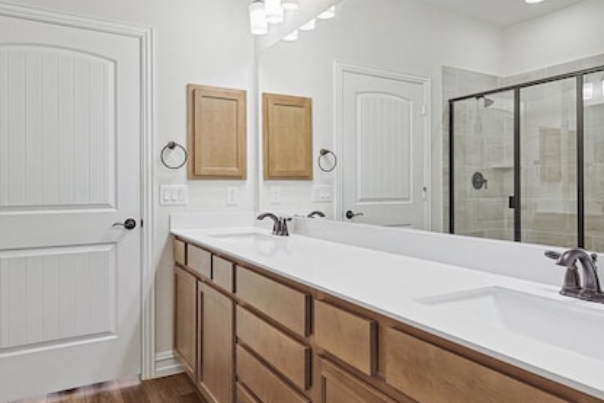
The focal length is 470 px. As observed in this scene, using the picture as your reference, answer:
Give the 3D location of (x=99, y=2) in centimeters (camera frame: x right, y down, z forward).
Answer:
(-111, -110, 260)

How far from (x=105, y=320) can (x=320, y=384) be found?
1751 millimetres

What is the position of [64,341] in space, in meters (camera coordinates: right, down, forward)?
(-1.25, 0.74, 2.55)

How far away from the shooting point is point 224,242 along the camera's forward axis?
7.54ft

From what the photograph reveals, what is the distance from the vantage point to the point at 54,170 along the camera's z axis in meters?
2.50

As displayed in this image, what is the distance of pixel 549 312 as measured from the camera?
3.69 feet

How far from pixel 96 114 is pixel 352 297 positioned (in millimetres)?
2026

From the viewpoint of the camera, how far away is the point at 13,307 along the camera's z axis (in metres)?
2.43

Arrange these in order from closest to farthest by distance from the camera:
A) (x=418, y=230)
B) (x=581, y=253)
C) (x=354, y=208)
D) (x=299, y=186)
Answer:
(x=581, y=253), (x=418, y=230), (x=354, y=208), (x=299, y=186)

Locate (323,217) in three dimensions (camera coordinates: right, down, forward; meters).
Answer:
(0.11, 0.08, 2.44)

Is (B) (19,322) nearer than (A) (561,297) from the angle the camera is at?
No

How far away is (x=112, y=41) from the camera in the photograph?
2.64 meters

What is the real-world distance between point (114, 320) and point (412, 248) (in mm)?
1760

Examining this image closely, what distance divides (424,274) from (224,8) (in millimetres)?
2231

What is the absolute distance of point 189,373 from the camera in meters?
2.53

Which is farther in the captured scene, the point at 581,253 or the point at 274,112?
the point at 274,112

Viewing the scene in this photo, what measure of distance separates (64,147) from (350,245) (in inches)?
62.4

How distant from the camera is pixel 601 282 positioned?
121 centimetres

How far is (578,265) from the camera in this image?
4.00 ft

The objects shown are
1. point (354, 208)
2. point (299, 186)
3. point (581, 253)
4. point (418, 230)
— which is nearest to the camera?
point (581, 253)

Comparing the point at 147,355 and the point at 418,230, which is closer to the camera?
the point at 418,230

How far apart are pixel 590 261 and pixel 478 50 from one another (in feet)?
2.52

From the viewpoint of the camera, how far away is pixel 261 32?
9.20 feet
